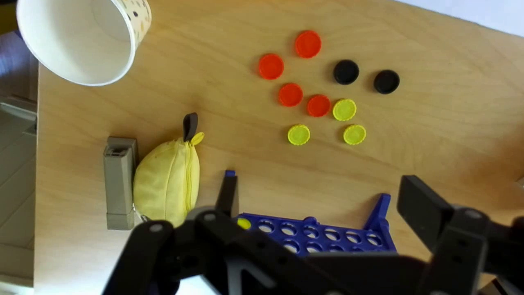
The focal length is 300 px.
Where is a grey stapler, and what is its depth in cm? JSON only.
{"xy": [119, 189], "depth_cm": 42.0}
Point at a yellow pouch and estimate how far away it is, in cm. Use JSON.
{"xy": [168, 180], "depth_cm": 41.6}
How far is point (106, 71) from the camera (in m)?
0.287
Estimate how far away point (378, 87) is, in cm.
39.4
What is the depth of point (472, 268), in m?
0.082
